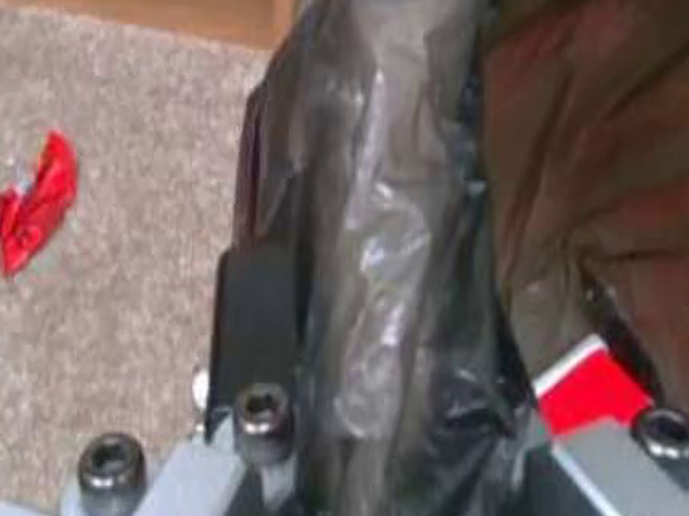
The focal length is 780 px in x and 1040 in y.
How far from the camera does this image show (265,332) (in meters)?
0.119

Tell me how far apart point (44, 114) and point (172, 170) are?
0.100 meters

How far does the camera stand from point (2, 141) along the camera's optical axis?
1.709 feet

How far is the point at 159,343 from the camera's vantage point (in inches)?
18.35

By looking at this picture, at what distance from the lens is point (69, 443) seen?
43.0 centimetres

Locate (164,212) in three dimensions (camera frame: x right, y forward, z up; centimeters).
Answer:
(-11.9, 51.1, 2.2)

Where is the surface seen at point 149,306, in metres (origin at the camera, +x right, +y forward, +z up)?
(-0.120, 0.477, -0.023)

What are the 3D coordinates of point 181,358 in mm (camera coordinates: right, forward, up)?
(-97, 465, -45)

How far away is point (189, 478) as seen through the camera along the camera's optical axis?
0.302 ft

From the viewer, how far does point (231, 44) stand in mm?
594

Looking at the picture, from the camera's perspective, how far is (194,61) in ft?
1.901

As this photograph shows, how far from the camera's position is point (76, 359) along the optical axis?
1.488 feet

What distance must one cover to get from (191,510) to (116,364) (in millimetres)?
387

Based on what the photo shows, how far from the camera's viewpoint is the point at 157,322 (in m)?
0.473
